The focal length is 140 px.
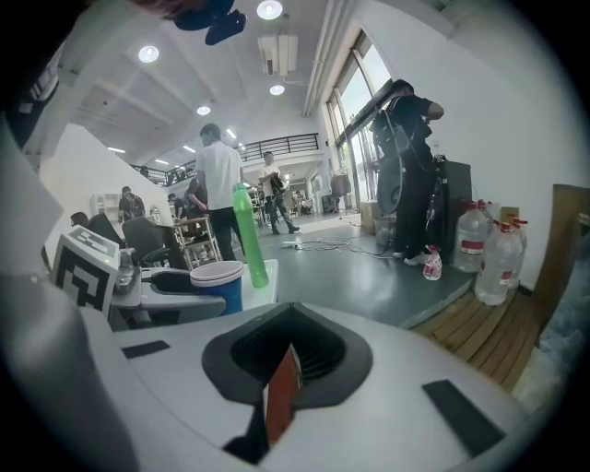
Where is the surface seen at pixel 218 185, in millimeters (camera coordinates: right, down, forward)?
(-672, -440, 1131)

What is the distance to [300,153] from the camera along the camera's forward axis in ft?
17.630

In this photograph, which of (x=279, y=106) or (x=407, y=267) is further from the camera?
(x=279, y=106)

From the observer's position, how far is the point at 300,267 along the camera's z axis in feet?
4.742

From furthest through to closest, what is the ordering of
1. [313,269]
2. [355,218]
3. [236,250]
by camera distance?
[355,218] → [236,250] → [313,269]

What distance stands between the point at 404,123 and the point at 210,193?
5.527ft

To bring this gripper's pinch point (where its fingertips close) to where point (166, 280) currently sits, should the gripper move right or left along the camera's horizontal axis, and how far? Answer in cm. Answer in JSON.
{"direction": "left", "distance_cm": 16.7}

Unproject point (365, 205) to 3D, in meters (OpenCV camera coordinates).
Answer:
(1.288, -0.531, 2.313)

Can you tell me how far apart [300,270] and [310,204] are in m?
5.188

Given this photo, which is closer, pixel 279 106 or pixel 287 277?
pixel 287 277

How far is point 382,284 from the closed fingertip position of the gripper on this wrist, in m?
1.098

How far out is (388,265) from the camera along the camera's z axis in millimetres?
1116

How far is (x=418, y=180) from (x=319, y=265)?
1.161 metres

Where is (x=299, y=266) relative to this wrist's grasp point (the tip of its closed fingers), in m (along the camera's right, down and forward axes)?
(0.065, 0.292, 1.358)

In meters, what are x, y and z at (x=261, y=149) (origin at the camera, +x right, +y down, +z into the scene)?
(-1.388, -3.648, 5.376)

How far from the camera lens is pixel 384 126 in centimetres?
82.3

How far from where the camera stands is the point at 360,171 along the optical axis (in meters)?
3.561

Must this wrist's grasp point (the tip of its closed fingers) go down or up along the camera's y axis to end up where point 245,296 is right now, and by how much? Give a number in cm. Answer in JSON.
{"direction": "down", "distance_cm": 7.9}

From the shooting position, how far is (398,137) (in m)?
0.740

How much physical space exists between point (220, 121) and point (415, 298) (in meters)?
7.811

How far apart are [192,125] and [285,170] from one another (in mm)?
4760

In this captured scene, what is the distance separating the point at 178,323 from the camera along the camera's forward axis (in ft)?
0.337

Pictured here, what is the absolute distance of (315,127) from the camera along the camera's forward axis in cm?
523.6

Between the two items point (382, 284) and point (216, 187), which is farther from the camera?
point (216, 187)

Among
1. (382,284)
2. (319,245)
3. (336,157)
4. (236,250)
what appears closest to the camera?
(382,284)

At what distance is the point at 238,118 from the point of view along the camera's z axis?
4.781 meters

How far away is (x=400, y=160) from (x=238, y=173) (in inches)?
53.93
